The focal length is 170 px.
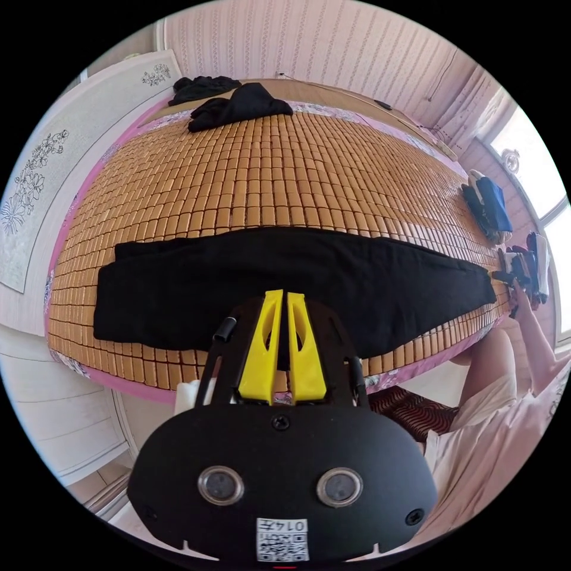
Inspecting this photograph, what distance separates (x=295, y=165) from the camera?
36.9cm

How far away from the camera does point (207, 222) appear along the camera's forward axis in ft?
0.98

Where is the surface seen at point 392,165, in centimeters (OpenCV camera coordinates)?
(39.8, -47.8, 45.0)

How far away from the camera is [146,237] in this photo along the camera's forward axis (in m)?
0.28

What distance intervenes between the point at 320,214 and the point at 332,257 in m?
0.11

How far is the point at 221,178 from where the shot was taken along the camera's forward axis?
0.34 m

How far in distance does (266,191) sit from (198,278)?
0.24 m

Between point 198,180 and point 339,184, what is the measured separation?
363 mm

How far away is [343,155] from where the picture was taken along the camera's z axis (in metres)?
0.41

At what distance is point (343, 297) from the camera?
279 mm

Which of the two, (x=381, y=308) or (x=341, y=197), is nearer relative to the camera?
(x=381, y=308)

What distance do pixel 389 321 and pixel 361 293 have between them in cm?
7.9

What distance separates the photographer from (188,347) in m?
0.24

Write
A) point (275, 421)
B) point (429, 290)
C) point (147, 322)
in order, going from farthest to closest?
point (429, 290), point (147, 322), point (275, 421)

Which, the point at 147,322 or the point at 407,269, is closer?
the point at 147,322

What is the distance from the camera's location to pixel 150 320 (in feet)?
0.77

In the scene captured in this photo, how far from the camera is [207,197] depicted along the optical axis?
320 mm

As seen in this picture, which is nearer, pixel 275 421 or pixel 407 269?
pixel 275 421

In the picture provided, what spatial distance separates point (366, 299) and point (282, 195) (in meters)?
0.28

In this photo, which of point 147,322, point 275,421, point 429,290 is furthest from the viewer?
point 429,290

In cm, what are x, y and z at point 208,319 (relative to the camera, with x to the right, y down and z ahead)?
(-12.6, 4.3, 24.7)

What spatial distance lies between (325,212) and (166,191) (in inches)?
15.98

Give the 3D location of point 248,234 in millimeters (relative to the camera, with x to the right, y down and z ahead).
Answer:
(-71, -103, 287)
